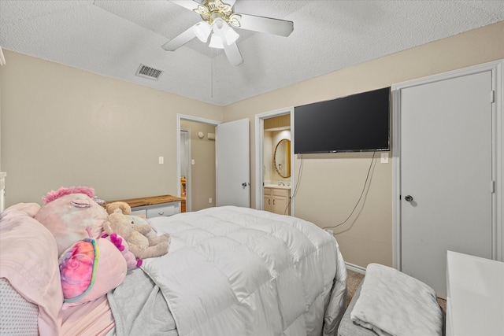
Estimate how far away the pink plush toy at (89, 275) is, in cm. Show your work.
Edge pixels: (92, 237), (92, 301)
True span ≈ 25.0 cm
Apparent span = 301 - 237 = 64 px
Focal length ≈ 210 px
Distance from the camera = focal length * true span / apparent span = 210 * 25.0 / 64 = 82.0 cm
